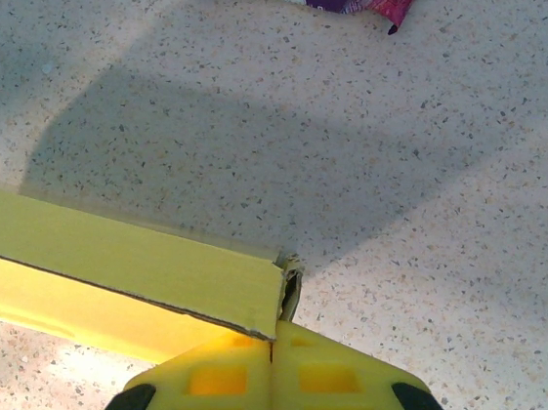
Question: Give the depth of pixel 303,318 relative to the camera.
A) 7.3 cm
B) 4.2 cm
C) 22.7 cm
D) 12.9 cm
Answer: C) 22.7 cm

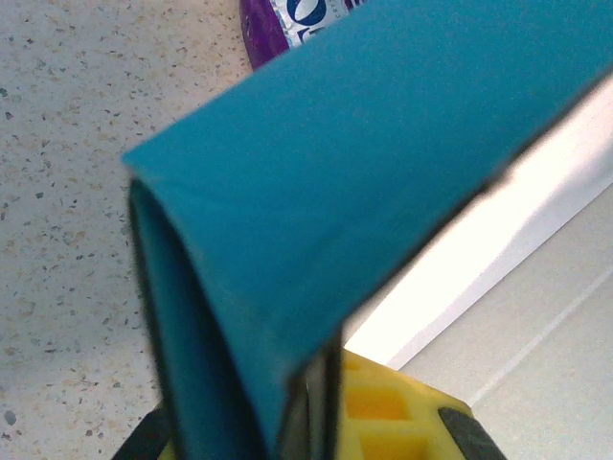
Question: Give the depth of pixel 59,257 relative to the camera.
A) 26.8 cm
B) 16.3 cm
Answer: B) 16.3 cm

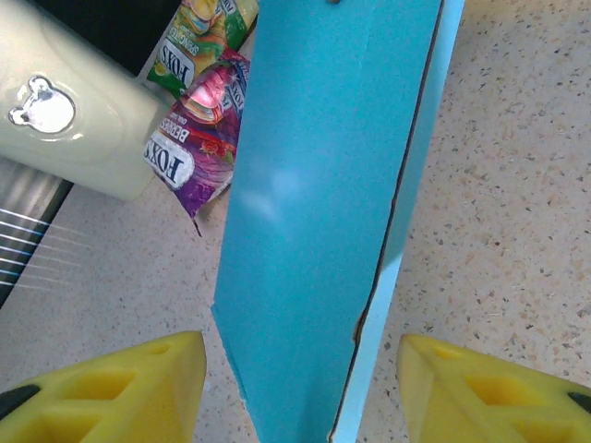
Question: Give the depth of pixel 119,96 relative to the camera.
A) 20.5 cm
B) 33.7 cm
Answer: B) 33.7 cm

